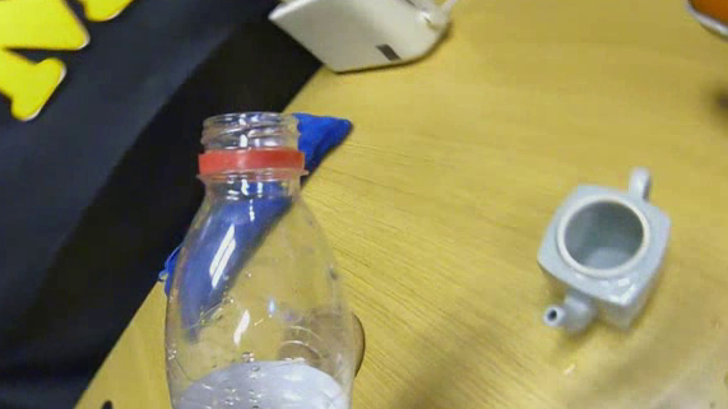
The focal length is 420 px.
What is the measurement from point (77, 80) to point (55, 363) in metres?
0.501

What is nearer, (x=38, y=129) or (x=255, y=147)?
(x=255, y=147)

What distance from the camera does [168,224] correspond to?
1.724 ft

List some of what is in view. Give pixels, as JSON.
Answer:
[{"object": "white teapot", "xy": [604, 254]}, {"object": "clear water bottle", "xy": [259, 329]}]

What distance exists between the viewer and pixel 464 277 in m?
0.247

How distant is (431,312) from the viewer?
0.243 m

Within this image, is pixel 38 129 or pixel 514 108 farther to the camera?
pixel 38 129

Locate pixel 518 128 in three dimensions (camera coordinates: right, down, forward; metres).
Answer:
(0.116, -0.068, 0.285)

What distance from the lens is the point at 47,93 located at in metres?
0.393

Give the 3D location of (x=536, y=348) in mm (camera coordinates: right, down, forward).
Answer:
(94, 78, 188)

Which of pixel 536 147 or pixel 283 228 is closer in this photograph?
pixel 283 228

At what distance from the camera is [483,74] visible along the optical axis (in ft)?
1.141

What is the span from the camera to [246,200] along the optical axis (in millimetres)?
103

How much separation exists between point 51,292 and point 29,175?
198 mm

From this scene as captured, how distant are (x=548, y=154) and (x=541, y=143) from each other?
14 mm

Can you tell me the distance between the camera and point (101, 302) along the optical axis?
1.607 feet

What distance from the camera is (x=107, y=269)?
48.6 cm

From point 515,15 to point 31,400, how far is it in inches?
37.06
